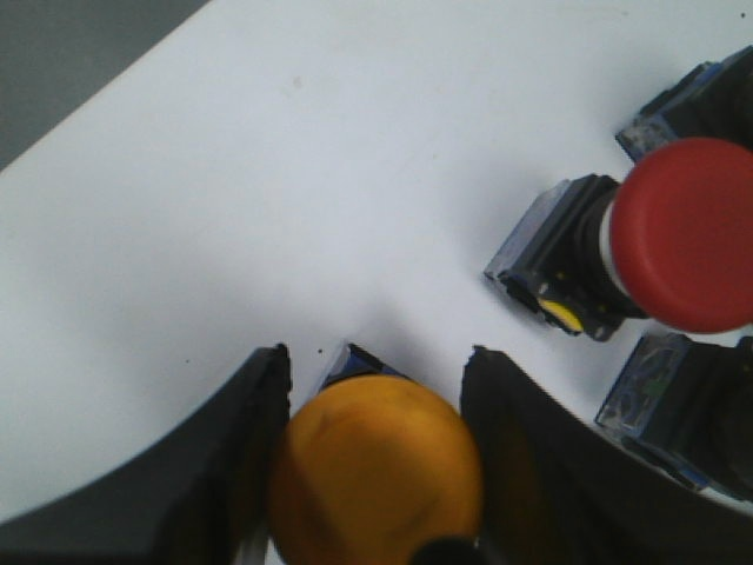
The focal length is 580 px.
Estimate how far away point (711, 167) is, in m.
0.111
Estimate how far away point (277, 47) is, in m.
0.179
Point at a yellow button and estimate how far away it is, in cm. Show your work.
Pixel: (377, 472)
Opposite edges: (274, 469), (480, 469)
Span in pixels = 480 - 274 = 206 px
True span: about 3.6 cm
Depth = focal length * true span / span in pixels = 580 * 3.6 / 206 = 10.1 cm
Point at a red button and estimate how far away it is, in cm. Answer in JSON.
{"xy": [688, 230], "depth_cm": 11.0}
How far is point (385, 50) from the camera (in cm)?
18.3
